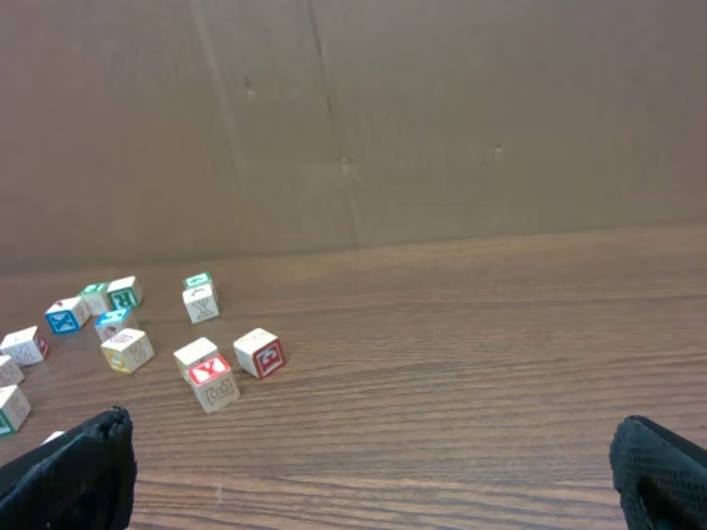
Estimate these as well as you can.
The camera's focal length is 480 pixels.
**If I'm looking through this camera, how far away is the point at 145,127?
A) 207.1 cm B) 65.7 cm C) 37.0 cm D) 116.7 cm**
B) 65.7 cm

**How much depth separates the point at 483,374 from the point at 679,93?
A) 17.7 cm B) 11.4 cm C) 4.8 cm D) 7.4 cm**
B) 11.4 cm

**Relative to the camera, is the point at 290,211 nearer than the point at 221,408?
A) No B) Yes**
A) No

